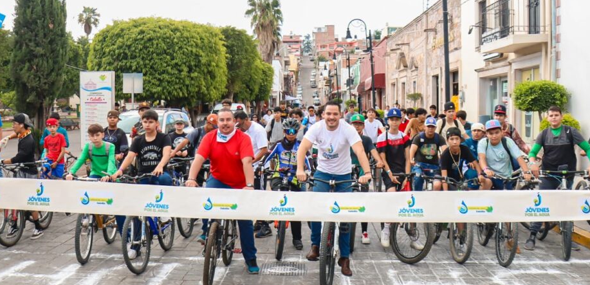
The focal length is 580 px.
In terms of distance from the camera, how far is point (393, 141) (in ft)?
28.4

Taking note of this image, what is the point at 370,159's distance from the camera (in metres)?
9.80

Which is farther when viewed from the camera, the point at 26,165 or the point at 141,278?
the point at 26,165

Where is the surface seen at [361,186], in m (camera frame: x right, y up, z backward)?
(0.82, -0.55, -7.30)

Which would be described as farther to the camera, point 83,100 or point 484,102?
point 484,102

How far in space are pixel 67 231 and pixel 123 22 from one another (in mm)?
26330

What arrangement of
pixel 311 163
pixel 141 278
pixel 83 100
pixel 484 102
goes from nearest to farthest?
pixel 141 278 → pixel 311 163 → pixel 83 100 → pixel 484 102

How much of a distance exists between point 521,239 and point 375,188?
14.7 feet

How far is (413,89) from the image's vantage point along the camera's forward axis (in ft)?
101

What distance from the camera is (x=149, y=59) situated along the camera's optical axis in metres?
31.5

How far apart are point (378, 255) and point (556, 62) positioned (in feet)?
31.7

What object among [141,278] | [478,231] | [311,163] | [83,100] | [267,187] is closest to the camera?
[141,278]

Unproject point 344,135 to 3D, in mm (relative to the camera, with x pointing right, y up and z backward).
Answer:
(548, 79, -6487)

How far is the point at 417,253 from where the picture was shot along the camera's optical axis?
23.1 ft

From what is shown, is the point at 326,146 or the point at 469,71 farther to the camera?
the point at 469,71

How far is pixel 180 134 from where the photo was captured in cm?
997

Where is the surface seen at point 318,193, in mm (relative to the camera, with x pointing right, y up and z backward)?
(246, -534, -6066)

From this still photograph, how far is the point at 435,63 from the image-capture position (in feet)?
84.5

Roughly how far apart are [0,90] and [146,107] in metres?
50.4

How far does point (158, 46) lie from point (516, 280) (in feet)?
91.6

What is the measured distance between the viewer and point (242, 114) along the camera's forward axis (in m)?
8.87

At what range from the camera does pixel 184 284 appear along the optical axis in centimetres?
608

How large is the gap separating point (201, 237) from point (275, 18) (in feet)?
185
